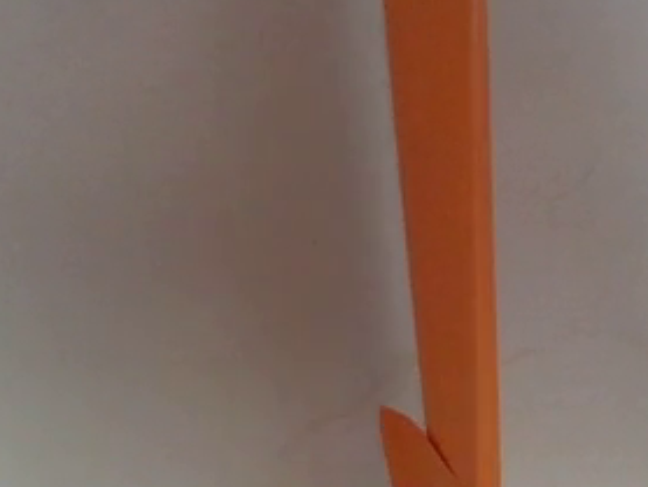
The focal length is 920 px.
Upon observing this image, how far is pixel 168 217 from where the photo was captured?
0.556 ft

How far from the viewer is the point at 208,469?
171 mm

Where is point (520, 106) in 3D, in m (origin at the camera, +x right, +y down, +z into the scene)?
(0.040, -0.028, 0.182)

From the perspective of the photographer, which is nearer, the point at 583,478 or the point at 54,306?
the point at 54,306

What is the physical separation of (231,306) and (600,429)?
0.264 feet

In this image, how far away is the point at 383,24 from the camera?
177 millimetres

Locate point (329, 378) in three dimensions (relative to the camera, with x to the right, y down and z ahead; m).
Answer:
(0.001, 0.026, 0.175)

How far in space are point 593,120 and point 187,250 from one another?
86mm

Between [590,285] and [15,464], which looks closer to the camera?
[15,464]

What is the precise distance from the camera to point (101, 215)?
0.167m

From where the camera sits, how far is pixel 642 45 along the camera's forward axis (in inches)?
7.40

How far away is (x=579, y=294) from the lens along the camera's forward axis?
7.29 inches

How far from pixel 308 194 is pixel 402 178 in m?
0.018

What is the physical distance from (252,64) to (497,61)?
1.91 inches

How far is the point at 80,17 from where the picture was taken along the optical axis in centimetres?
16.6

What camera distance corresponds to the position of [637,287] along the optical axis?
188mm

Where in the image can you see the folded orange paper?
[441,145]
